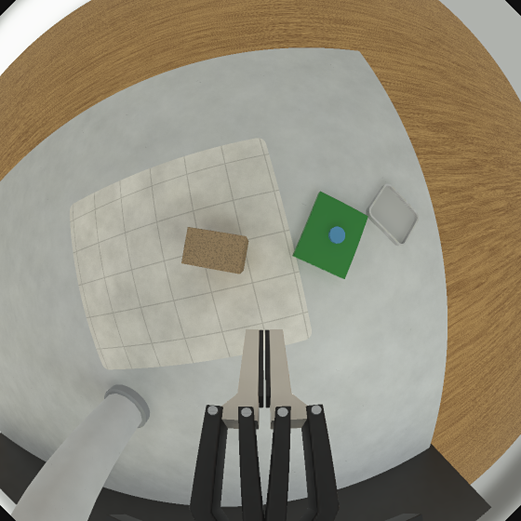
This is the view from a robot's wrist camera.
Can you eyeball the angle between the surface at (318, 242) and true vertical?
90°.
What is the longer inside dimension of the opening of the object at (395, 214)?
7.6 centimeters.
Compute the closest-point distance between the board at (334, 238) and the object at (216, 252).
6.1 centimeters.
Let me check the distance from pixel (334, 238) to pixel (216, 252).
15.3 centimeters.
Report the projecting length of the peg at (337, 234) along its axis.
0.6 centimeters.
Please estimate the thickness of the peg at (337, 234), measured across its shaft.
2.2 centimeters.
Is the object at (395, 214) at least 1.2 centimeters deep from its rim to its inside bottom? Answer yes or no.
No.
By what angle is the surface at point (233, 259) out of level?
0°.
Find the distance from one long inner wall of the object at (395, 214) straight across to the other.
6.3 centimeters.
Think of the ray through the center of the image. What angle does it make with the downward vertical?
1°.
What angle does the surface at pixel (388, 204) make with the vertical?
90°.
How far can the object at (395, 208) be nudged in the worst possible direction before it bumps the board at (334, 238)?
0.5 centimeters.
